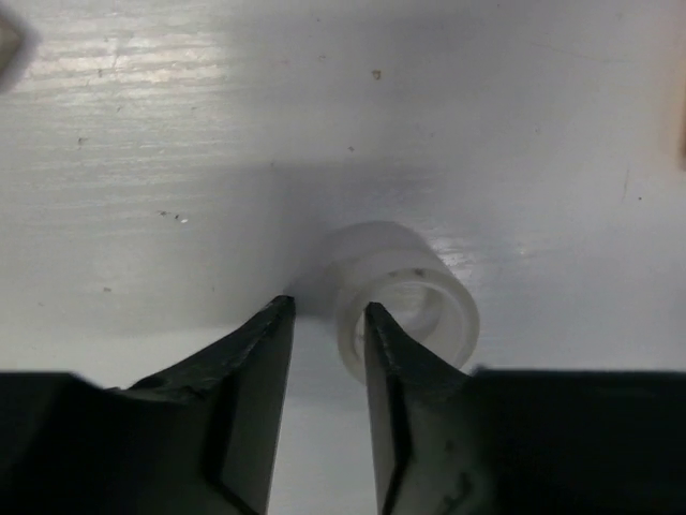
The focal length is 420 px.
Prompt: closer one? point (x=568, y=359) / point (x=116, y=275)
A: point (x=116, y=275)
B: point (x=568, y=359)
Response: A

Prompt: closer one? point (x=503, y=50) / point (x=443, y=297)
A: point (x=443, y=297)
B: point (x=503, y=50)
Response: B

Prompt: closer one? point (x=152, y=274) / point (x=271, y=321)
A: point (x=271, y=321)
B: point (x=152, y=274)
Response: A

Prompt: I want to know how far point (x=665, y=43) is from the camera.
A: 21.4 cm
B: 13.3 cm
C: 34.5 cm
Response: B

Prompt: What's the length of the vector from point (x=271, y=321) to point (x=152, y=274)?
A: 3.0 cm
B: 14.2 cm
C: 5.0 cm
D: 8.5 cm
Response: C

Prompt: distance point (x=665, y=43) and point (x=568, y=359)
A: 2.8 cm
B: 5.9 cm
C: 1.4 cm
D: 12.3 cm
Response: D

